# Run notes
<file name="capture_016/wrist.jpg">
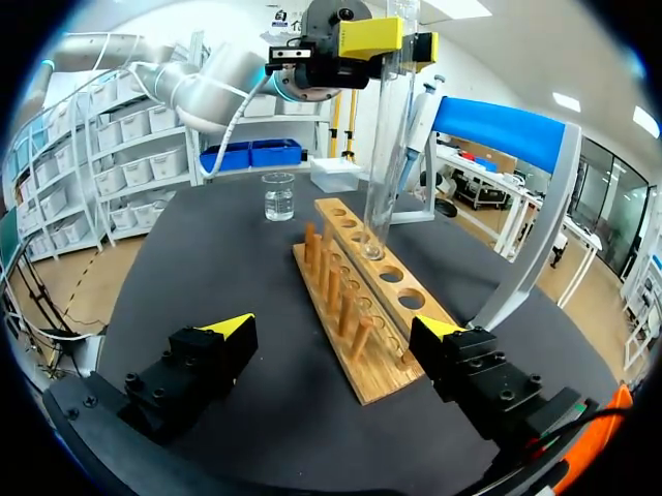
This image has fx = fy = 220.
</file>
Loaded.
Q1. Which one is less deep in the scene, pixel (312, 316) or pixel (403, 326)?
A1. pixel (403, 326)

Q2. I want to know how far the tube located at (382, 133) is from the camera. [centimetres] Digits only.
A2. 13.6

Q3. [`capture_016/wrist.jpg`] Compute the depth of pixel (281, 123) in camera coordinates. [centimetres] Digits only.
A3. 200.6

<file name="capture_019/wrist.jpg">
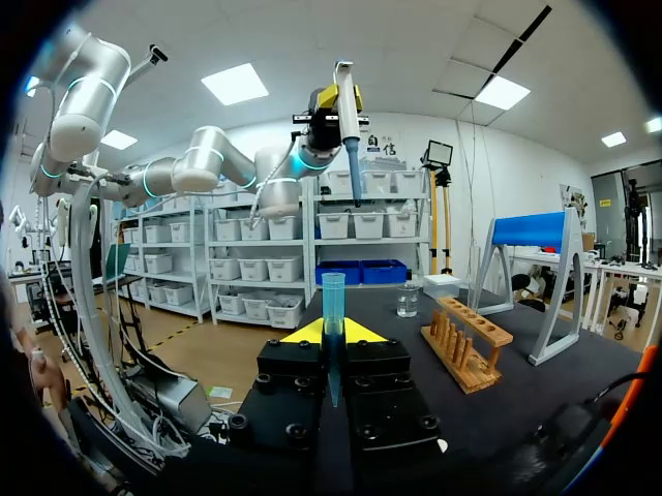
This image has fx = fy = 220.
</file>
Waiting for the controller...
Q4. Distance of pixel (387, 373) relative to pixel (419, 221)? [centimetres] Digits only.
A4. 246.1

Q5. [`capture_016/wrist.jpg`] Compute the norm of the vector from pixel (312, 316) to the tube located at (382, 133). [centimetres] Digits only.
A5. 19.7

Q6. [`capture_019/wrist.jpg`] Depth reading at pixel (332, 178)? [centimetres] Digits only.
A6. 201.2

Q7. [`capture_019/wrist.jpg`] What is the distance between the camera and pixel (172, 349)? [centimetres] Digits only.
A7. 139.5

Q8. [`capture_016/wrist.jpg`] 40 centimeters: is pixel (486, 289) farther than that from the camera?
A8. No

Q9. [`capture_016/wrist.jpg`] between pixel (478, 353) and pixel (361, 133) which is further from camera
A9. pixel (361, 133)

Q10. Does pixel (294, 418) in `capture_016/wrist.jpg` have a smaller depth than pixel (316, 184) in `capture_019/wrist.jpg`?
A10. Yes

